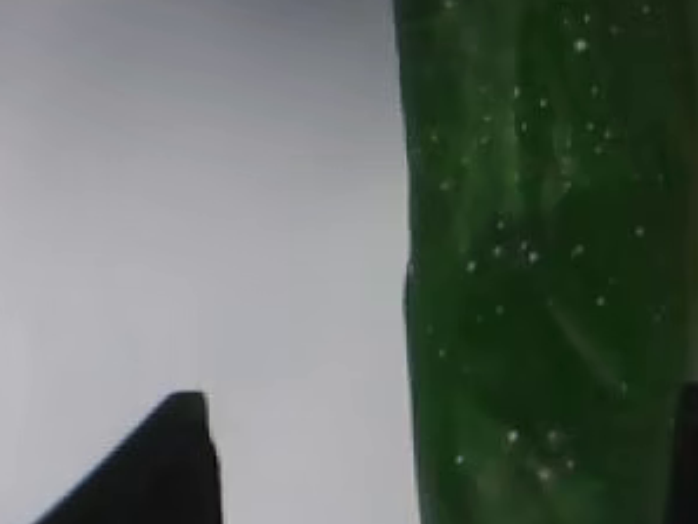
Prompt: Which one is closer up, the cucumber at (546, 175) or pixel (238, 325)?
Response: cucumber at (546, 175)

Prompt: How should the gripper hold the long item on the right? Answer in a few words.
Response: Gently, without squashing it

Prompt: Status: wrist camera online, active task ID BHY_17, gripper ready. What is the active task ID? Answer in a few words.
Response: BHY_17

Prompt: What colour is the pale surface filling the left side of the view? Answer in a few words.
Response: Light grey

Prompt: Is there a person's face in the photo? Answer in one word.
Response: No

